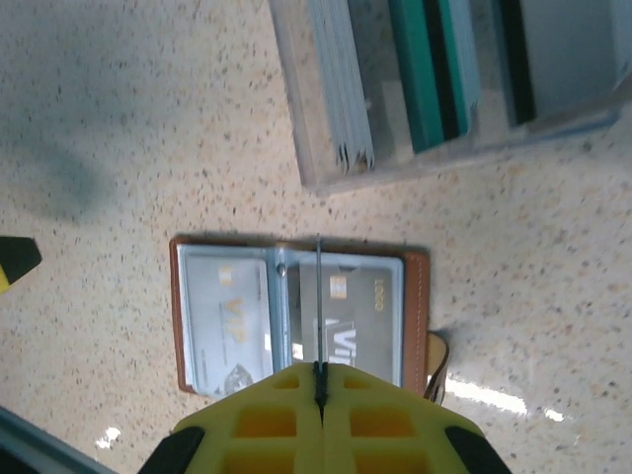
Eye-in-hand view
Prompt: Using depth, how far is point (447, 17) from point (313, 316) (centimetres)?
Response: 14.3cm

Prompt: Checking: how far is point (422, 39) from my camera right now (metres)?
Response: 0.124m

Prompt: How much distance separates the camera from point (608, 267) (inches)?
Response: 6.1in

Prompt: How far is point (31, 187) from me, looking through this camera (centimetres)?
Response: 29.9cm

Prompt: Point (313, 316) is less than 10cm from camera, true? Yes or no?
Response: No

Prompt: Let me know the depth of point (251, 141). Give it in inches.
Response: 8.4in

